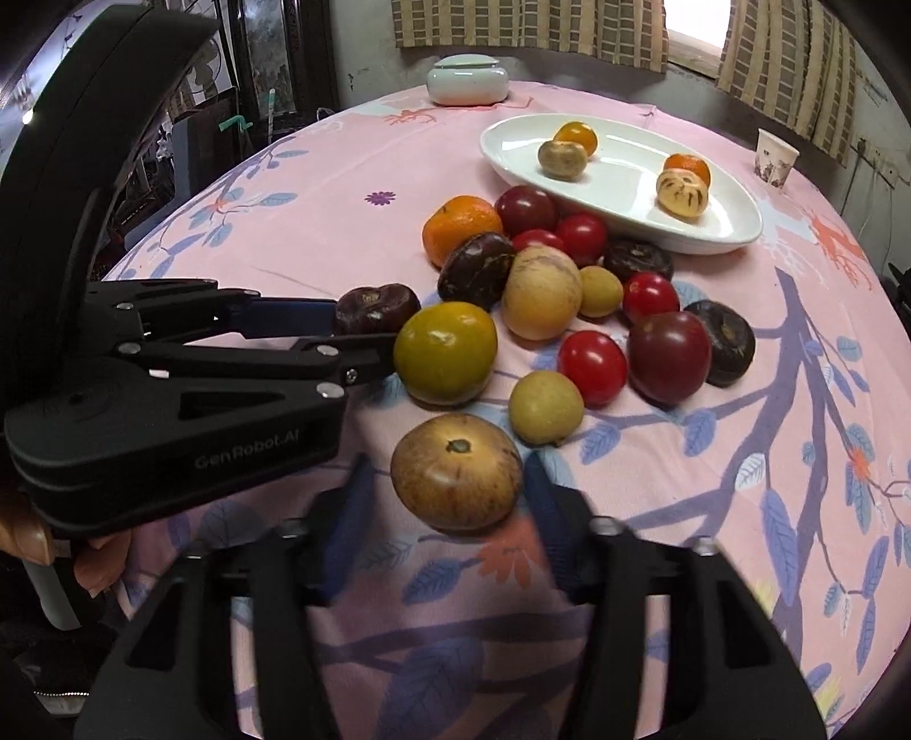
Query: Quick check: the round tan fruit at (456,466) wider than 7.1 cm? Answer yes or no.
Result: No
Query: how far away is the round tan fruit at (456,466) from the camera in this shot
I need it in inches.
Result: 3.8 in
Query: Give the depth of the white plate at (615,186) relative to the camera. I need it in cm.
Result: 24.5 cm
